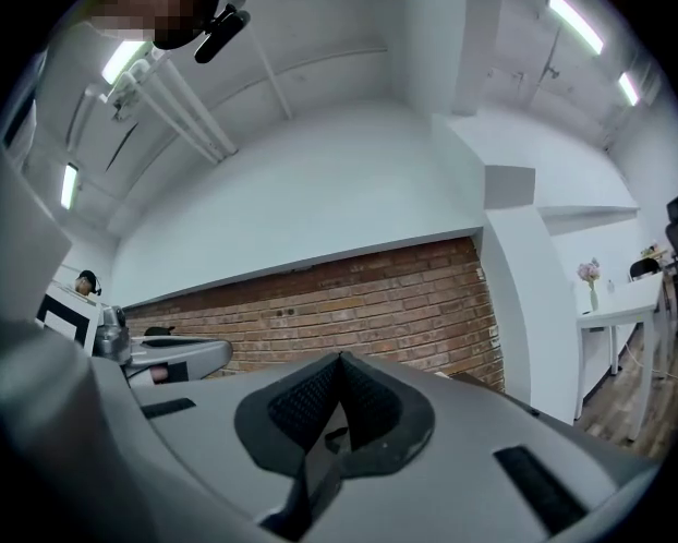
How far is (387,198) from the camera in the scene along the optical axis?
768mm

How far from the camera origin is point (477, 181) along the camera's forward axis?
0.57 metres

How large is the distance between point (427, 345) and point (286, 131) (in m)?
1.90

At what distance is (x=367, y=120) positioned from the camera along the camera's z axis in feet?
3.31

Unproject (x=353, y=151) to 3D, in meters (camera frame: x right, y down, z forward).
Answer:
(0.093, -0.774, 0.919)

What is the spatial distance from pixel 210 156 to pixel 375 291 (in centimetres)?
196.0

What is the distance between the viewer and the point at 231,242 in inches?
35.48

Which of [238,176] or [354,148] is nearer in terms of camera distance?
[354,148]

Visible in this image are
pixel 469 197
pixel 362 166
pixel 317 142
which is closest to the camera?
pixel 469 197

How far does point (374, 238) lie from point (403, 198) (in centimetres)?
27.0

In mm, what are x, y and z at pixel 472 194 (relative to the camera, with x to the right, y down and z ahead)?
(651, -377, 630)

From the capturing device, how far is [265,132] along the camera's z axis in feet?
4.17

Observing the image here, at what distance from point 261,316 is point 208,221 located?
843mm

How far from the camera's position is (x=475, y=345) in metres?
0.61

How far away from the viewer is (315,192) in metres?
0.87

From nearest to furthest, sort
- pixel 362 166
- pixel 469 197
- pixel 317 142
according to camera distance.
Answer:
pixel 469 197 → pixel 362 166 → pixel 317 142

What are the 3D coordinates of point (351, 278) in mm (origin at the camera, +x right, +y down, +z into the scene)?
(63, 36, 828)

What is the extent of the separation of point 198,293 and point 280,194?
3.121ft

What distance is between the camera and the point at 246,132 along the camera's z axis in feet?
4.54

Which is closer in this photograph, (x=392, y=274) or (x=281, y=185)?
(x=392, y=274)

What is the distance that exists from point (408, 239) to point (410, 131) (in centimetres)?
88.3

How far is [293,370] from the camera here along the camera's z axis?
7.9 cm

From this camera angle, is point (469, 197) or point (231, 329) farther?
point (231, 329)
